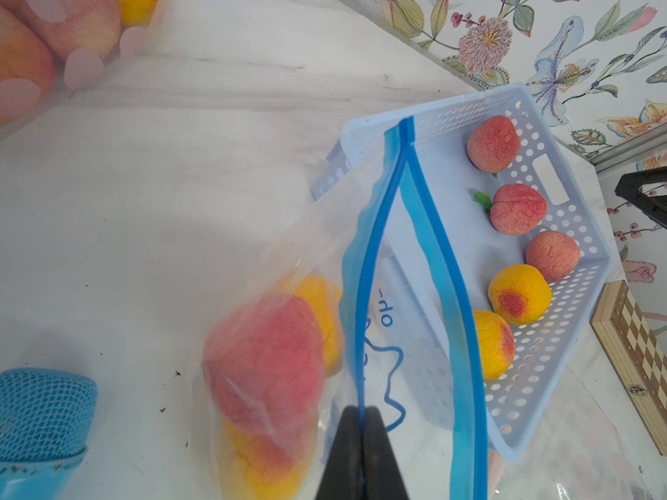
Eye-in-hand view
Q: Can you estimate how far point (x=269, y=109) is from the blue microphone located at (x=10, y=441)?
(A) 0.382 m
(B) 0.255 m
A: (B)
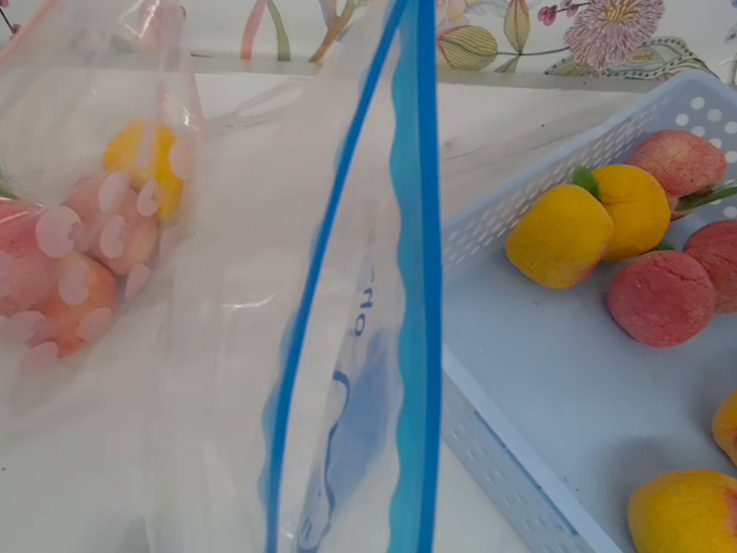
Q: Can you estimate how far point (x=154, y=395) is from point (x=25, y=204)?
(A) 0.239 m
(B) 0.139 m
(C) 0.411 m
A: (B)
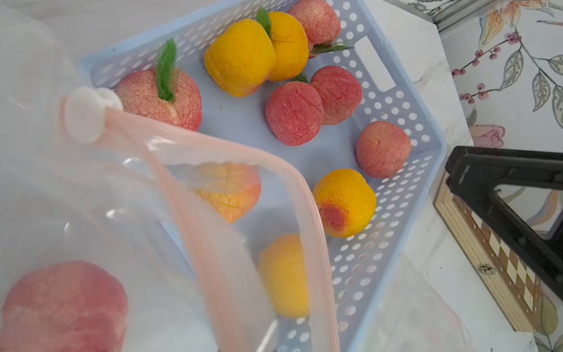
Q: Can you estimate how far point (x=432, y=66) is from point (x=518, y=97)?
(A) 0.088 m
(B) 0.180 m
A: (B)
